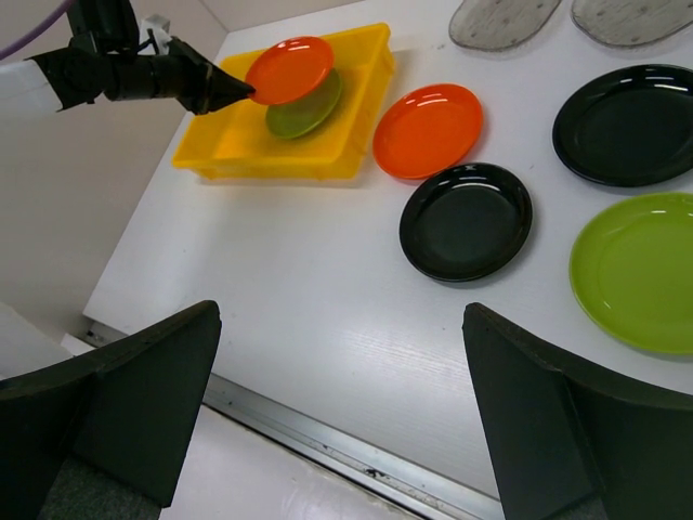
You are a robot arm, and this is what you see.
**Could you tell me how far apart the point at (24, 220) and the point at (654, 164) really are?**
35.4in.

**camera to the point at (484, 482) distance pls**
14.9in.

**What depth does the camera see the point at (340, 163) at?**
22.3in.

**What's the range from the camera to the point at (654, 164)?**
16.4in.

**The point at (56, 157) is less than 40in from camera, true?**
Yes.

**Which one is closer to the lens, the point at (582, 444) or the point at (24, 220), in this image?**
The point at (582, 444).

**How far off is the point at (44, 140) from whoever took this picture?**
28.0in.

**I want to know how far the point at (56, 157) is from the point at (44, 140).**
1.3in.

